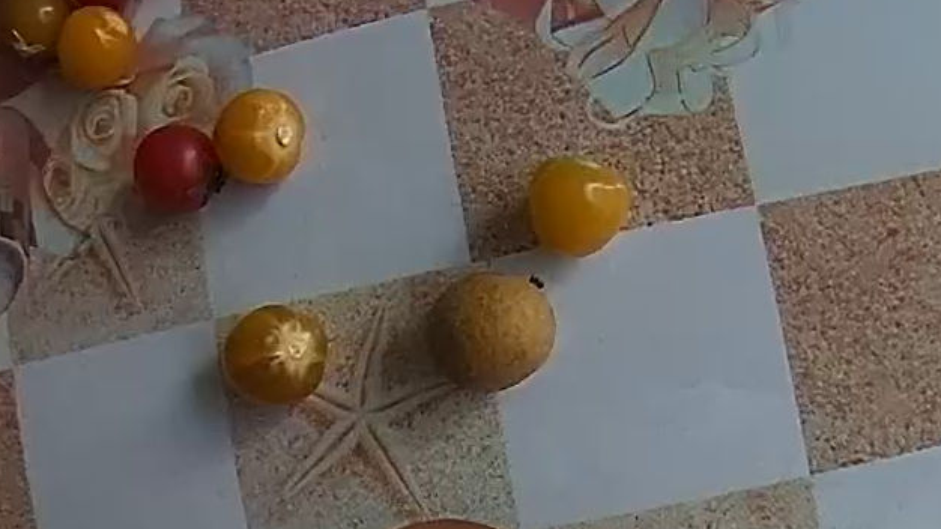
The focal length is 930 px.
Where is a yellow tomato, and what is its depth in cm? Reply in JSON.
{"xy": [579, 206], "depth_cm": 19.2}
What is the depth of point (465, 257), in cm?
21.1
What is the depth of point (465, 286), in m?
0.19
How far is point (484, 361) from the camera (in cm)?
18.6
